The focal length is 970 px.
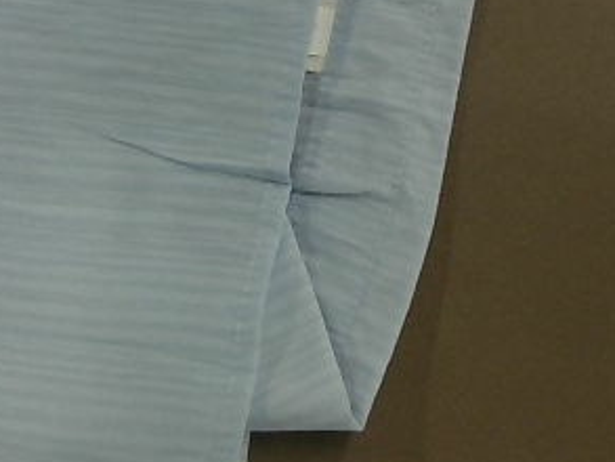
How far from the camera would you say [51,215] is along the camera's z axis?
29.3 centimetres

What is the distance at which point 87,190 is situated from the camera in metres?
0.29

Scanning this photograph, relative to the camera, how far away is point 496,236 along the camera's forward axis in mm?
288

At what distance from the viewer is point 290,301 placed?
0.29 meters

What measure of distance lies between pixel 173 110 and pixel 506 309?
0.12 metres

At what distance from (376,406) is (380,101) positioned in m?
0.09

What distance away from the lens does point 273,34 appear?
0.944ft

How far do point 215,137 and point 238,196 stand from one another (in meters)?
0.02

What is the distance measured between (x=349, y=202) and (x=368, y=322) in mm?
35

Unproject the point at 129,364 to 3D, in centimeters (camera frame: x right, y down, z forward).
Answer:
(-5.2, 3.9, 29.1)

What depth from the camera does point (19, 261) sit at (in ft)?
0.96

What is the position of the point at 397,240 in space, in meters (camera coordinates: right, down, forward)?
(0.027, 0.003, 0.288)

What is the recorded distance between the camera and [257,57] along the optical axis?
0.29 meters

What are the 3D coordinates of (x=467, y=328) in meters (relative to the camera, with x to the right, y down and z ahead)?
(0.047, 0.028, 0.289)

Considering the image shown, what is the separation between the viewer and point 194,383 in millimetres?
289

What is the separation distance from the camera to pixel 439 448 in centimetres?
29.1

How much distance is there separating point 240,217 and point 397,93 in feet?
0.20
